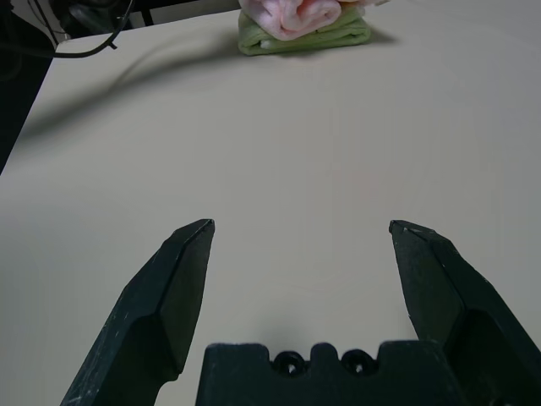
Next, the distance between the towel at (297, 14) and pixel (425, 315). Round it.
Around 16 inches.

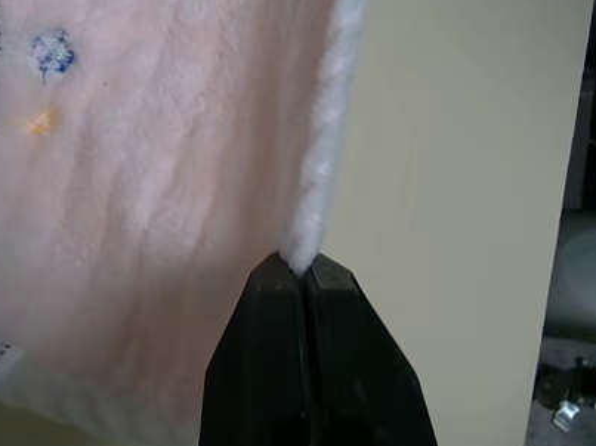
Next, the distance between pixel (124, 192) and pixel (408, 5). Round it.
Around 5 inches.

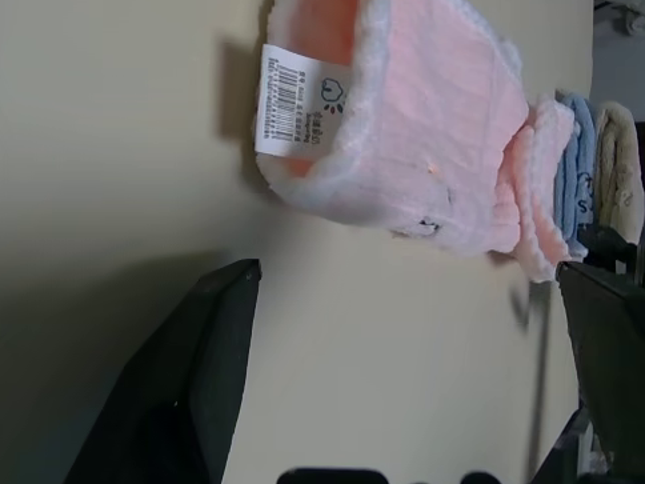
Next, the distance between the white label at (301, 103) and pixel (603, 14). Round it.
Around 98 inches.

